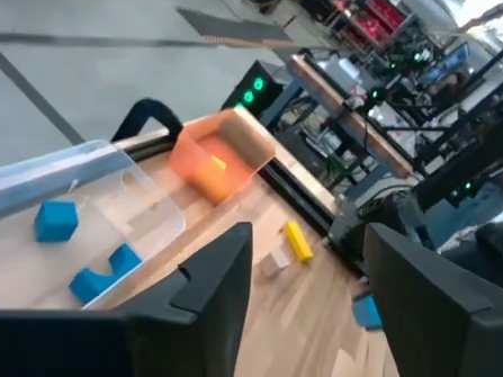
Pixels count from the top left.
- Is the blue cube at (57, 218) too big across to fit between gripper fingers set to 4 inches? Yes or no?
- No
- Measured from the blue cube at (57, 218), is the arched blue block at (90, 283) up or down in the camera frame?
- Down
